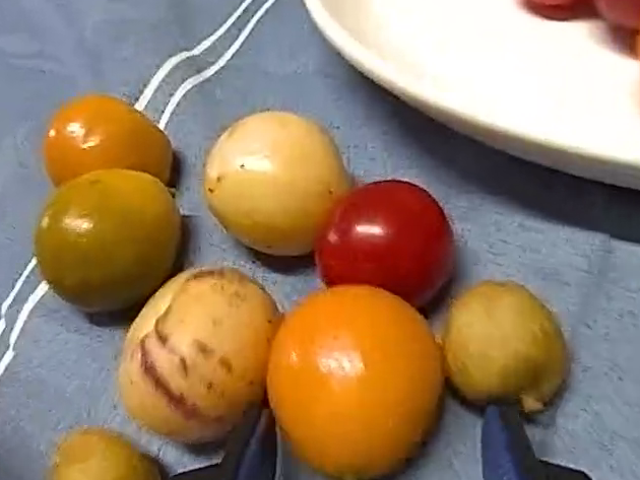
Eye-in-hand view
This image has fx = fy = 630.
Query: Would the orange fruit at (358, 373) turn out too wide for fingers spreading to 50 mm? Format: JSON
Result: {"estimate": false}
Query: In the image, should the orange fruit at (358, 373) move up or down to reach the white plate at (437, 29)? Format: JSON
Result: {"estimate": "up"}
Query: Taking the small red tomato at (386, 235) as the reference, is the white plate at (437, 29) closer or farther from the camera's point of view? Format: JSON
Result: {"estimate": "farther"}
